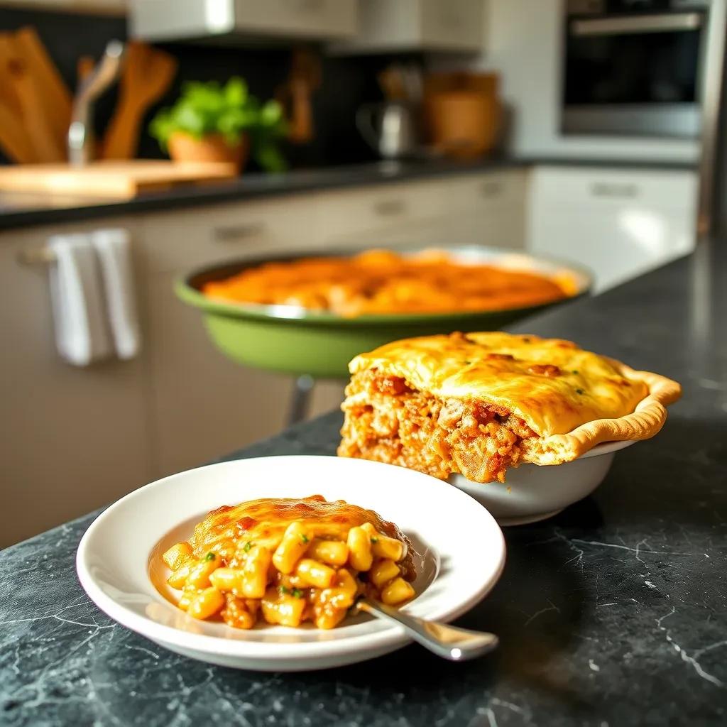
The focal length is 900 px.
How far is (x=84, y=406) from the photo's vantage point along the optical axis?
2326 millimetres

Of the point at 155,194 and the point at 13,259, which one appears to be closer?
the point at 13,259

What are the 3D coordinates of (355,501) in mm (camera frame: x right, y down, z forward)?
(-6, 99, 646)

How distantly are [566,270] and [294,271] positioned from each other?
513 millimetres

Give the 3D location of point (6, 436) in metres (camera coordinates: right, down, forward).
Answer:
(-0.86, 0.18, 2.16)

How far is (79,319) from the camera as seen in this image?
7.20 feet

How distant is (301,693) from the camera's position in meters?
0.49

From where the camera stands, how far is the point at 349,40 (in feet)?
12.4

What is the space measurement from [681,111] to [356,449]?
365 centimetres

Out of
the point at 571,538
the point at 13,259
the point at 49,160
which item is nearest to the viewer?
the point at 571,538

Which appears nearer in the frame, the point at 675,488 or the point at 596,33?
the point at 675,488

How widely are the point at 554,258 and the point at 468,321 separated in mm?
547

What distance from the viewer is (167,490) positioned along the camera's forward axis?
645 millimetres

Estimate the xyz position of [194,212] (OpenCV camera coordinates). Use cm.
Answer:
(-48, -43, 254)

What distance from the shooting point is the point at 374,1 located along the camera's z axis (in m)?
3.94

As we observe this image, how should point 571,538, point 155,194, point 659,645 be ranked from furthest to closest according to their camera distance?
point 155,194 > point 571,538 > point 659,645

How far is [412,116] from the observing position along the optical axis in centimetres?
426

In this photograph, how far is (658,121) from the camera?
3959 mm

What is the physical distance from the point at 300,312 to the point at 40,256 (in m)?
1.13

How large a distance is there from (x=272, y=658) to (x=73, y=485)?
2.03m

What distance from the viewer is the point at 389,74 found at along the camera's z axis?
4.17 meters

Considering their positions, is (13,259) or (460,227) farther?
(460,227)

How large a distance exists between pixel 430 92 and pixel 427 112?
0.70 feet
